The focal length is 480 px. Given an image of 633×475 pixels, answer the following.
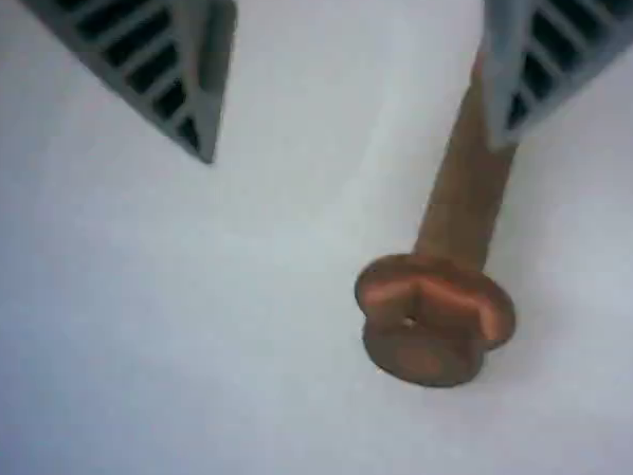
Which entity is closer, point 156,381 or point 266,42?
point 266,42

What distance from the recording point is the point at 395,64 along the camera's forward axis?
0.473 feet

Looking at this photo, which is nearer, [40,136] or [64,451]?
[40,136]

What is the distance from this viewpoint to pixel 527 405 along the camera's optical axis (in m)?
0.222

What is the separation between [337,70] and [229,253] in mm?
69

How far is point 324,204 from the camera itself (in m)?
0.163

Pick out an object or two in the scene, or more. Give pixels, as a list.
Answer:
- copper-coloured bolt (436, 303)

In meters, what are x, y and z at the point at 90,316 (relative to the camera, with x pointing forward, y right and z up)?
(0.165, -0.077, -0.027)

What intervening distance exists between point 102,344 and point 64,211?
0.053 metres

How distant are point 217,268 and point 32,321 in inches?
2.49

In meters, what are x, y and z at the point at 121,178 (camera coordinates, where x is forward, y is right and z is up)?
(0.144, -0.058, 0.018)

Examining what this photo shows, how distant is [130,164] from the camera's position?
14.2cm

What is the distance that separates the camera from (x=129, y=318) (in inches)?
6.64

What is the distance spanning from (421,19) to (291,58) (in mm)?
39

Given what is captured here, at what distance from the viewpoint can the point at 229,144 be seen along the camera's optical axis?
14.5 centimetres

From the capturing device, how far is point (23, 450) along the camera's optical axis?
0.188 m

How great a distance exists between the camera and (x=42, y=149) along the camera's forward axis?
0.135 m
